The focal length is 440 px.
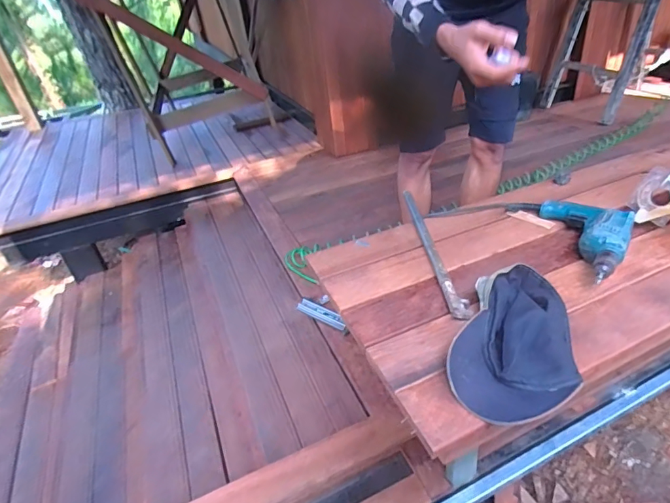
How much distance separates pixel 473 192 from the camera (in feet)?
3.963

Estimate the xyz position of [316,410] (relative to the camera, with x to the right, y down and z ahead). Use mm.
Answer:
(-44, 411, 1135)

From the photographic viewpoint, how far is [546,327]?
1.797ft

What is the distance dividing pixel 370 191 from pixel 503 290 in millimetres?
1274

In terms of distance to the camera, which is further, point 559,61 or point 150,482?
point 559,61

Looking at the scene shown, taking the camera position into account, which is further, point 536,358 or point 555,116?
point 555,116

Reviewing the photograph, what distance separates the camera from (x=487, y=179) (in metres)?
1.181

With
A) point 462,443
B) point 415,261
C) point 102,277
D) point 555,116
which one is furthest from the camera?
point 555,116

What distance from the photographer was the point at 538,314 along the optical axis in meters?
0.561

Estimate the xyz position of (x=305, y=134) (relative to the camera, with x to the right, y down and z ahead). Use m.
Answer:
(-0.158, -0.653, 2.470)

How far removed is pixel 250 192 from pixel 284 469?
4.108 ft

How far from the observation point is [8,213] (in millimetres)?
1902

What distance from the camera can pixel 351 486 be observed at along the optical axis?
93.1 cm

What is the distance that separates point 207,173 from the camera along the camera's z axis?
209.9 cm

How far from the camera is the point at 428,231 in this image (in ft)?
2.688

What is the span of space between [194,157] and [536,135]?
1.702 metres

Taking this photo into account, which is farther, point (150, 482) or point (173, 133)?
point (173, 133)

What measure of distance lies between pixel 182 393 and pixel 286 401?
362mm

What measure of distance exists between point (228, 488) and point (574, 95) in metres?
2.622

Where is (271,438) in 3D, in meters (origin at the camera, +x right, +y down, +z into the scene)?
(-0.149, 0.447, 1.064)

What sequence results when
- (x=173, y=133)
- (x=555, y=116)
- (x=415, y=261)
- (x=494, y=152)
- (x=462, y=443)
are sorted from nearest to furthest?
(x=462, y=443)
(x=415, y=261)
(x=494, y=152)
(x=555, y=116)
(x=173, y=133)

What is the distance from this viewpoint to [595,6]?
2119mm

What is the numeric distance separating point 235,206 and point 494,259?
155.2cm
